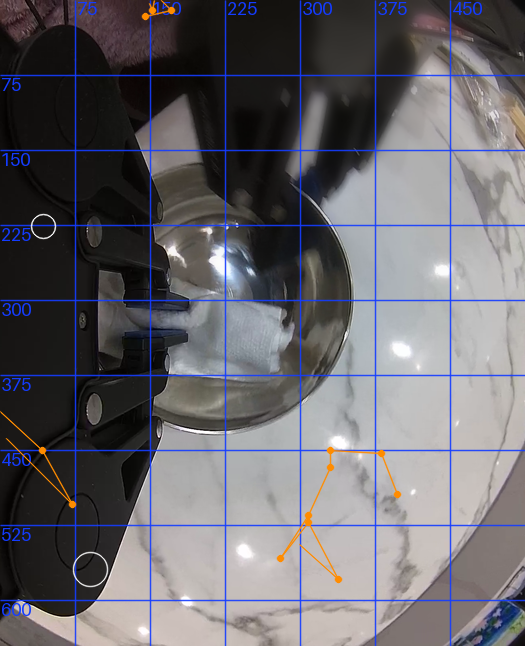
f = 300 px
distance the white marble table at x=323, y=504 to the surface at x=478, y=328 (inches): 10
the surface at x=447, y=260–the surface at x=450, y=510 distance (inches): 11
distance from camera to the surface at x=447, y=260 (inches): 11
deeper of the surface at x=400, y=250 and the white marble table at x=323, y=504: surface at x=400, y=250
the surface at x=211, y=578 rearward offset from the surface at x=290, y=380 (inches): 1
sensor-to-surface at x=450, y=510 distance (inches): 10
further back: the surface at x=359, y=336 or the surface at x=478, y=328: surface at x=478, y=328
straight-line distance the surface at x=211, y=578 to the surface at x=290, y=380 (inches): 8
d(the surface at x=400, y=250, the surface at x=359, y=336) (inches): 4
